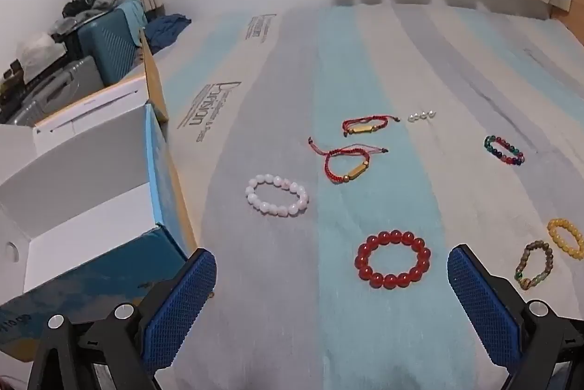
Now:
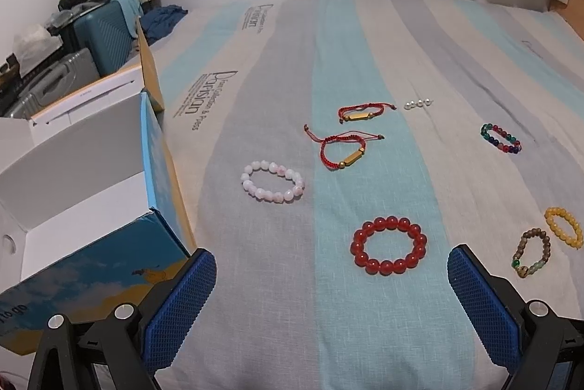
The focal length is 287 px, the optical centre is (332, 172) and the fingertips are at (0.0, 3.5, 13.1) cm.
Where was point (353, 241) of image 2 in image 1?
[357, 255]
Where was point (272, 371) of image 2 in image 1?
[275, 383]
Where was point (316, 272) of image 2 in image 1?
[320, 286]
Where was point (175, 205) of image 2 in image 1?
[180, 219]
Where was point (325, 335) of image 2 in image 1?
[328, 348]
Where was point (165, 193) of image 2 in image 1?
[170, 208]
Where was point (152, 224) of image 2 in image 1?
[158, 239]
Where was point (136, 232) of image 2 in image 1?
[141, 247]
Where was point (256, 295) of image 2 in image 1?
[260, 308]
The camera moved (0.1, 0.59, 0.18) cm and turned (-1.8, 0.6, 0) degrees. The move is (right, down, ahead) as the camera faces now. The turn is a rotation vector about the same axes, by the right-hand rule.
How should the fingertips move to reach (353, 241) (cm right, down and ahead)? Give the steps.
In image 1: (357, 255)
Lens distortion: small
Without the rotation = (357, 255) rotated by (1.8, -0.6, 0) degrees = (354, 245)
Shift in y = 245 − 241 = 4 px, too small to triangulate
Depth by eye ≈ 29.1 cm
Right of the camera = (x − centre x) × depth ÷ focal length = (353 − 332) × 29.1 ÷ 287 = 2.1 cm
Down from the camera = (y − centre y) × depth ÷ focal length = (241 − 172) × 29.1 ÷ 287 = 7.0 cm
From the fingertips = (right, down, depth) − fingertips = (2.1, 7.0, 29.1) − (0.0, 3.5, 13.1) = (2.1, 3.5, 16.0) cm
Between the fingers? no
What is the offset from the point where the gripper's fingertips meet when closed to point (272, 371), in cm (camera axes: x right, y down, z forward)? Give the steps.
In image 1: (275, 383)
Lens distortion: too large to triangulate
Depth by eye ≈ 19.8 cm
Right of the camera ≈ -5.1 cm
Down from the camera ≈ 17.0 cm
From the fingertips = (right, down, depth) − fingertips = (-5.1, 17.0, 19.8) − (0.0, 3.5, 13.1) = (-5.1, 13.5, 6.7) cm
Between the fingers? no
